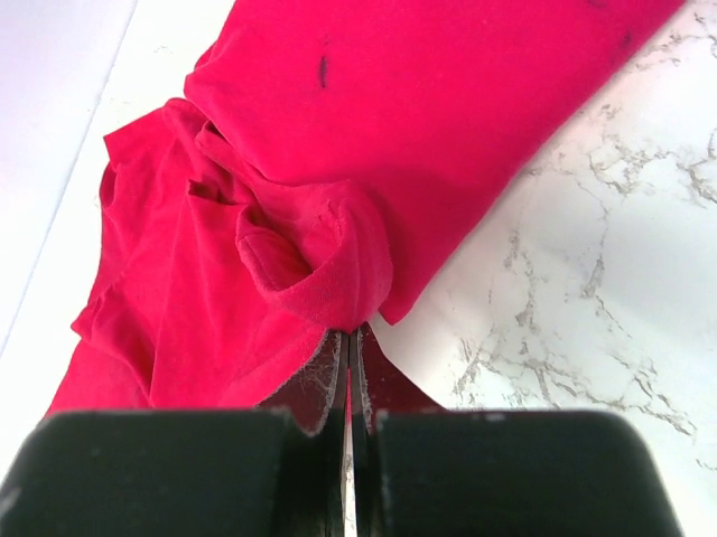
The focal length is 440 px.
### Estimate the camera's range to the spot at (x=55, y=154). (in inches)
19.2 inches

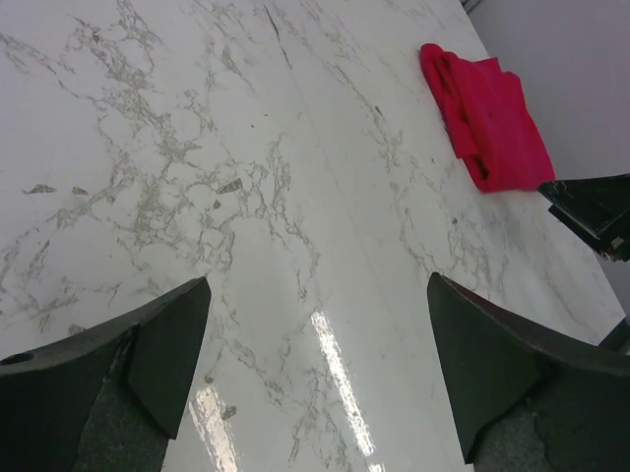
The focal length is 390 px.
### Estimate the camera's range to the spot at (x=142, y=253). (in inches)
10.0 inches

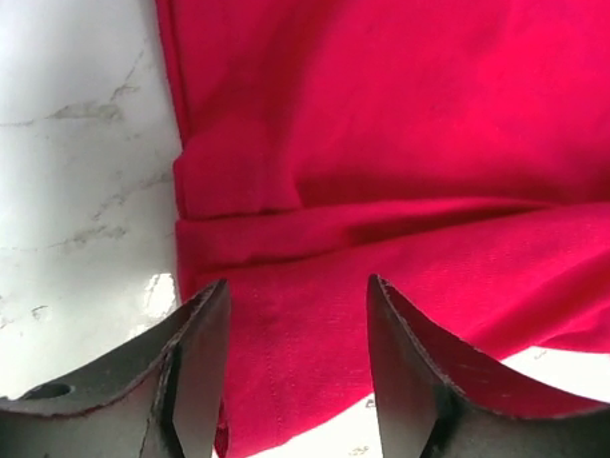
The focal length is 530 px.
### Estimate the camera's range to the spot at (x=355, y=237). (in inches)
6.6 inches

